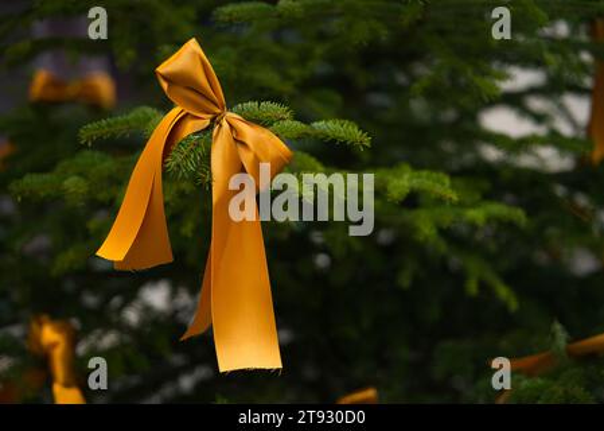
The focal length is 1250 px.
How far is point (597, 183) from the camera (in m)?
1.121
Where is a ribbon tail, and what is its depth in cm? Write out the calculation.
Pixel: (240, 272)
Opposite edges: (221, 124), (250, 367)
Apparent size = sqrt((250 - 221)^2 + (367 - 124)^2) = 245 px
Physical size ≈ 15.7 cm
Depth = focal length * physical size / apparent size = 1250 * 15.7 / 245 = 80.1 cm
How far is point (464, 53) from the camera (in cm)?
101.5
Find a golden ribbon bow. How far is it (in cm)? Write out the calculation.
Pixel: (229, 239)
Opposite edges: (178, 53), (234, 368)
Apparent size = sqrt((234 - 178)^2 + (368 - 53)^2) = 320 px
Physical size ≈ 20.6 cm
Depth = focal length * physical size / apparent size = 1250 * 20.6 / 320 = 80.5 cm
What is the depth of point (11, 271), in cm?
114.6
